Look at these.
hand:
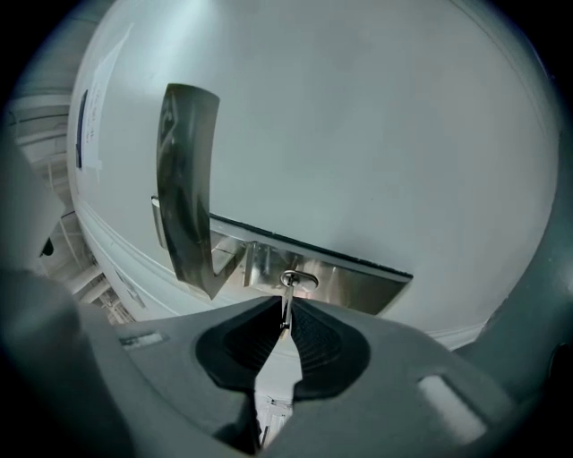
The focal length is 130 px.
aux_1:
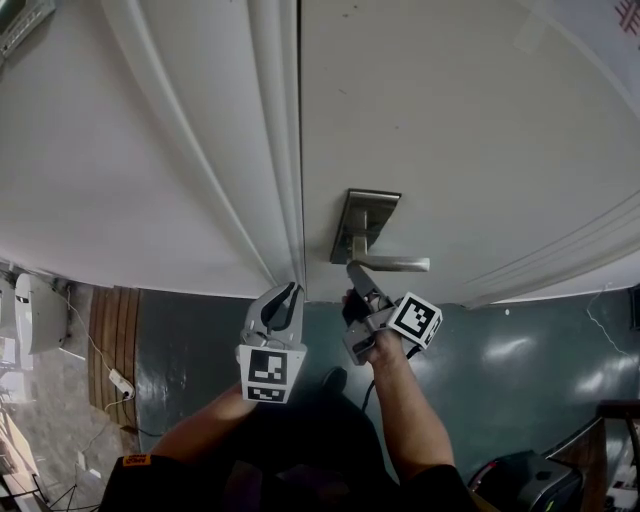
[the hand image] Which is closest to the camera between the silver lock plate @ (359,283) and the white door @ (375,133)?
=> the white door
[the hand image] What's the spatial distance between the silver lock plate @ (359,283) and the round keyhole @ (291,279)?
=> ~0.066 m
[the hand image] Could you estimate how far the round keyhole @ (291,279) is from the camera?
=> ~0.124 m
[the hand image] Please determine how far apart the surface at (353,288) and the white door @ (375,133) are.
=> ~0.133 m
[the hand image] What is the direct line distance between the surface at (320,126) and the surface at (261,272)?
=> ~0.128 m
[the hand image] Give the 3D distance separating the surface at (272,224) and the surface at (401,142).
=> ~0.113 m
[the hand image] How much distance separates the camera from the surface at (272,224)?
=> ~0.106 m
